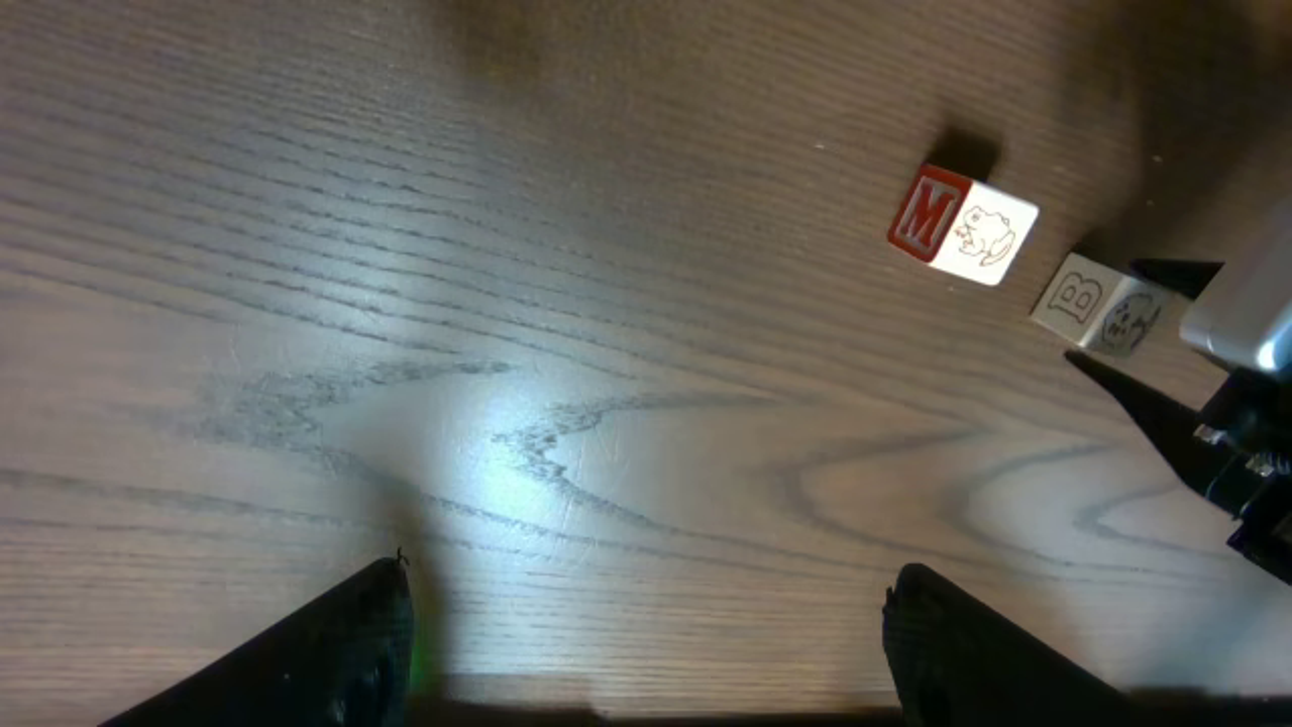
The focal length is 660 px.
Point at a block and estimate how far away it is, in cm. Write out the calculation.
Pixel: (961, 225)
Edge pixels: (903, 202), (1018, 251)
Apparent span = √((1018 - 903)² + (251 - 202)²) = 125 px
True span ≈ 4.1 cm
Distance from the camera = focal length × true span / apparent span = 660 × 4.1 / 125 = 21.6 cm
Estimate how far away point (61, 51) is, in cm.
16.6
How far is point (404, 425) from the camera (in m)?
0.235
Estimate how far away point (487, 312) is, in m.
0.223
